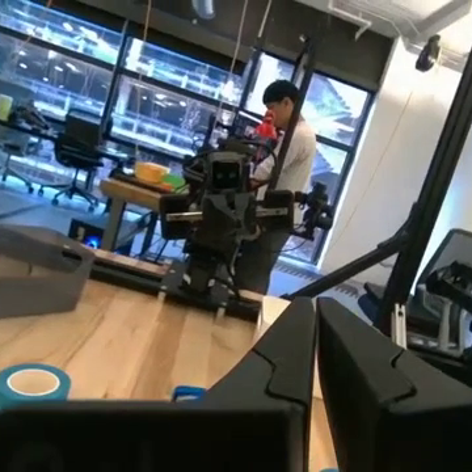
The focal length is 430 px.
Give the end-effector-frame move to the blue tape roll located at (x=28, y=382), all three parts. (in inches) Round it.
9 inches left, 8 inches down and 8 inches forward
